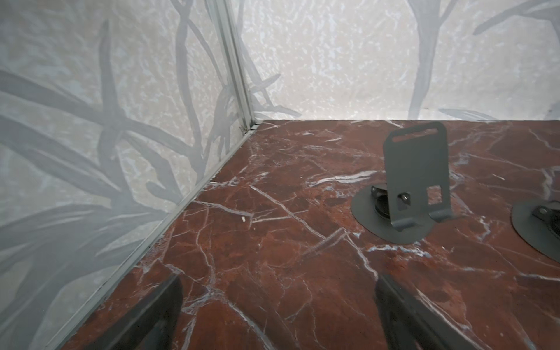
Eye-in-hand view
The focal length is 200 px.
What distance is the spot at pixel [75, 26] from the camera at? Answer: roughly 22.6 cm
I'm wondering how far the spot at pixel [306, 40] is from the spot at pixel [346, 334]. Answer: roughly 44.9 cm
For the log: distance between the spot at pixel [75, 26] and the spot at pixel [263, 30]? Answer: roughly 30.6 cm
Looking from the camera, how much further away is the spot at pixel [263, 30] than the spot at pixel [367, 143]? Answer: roughly 7.5 cm
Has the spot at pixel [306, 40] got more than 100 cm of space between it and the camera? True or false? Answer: false
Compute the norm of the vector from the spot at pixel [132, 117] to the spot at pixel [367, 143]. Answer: roughly 37.5 cm
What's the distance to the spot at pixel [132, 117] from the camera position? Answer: roughly 28.9 cm
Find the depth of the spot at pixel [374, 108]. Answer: roughly 43.1 cm
